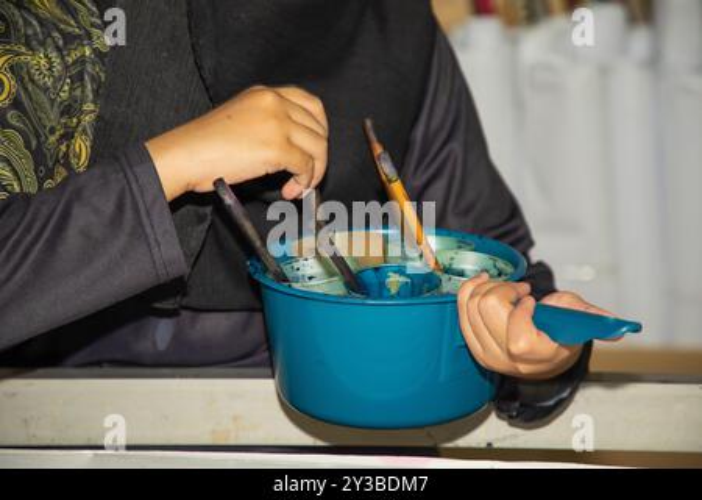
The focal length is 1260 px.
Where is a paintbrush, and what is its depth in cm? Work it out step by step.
Pixel: (400, 196)
Edges: (364, 121), (436, 271)
Size in pixels = √((436 − 364)² + (271 − 121)²) = 166 px
Real size ≈ 11.8 cm
Depth = focal length × real size ÷ size in pixels = 1260 × 11.8 ÷ 166 = 89.6 cm
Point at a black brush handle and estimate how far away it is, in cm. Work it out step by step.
Pixel: (248, 230)
Edges: (216, 180), (283, 282)
Size in pixels = √((283 − 216)² + (282 − 180)²) = 122 px
Real size ≈ 8.0 cm
Depth = focal length × real size ÷ size in pixels = 1260 × 8.0 ÷ 122 = 82.6 cm
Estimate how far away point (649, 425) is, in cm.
93.3
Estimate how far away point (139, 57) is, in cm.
97.5
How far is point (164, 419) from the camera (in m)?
0.957
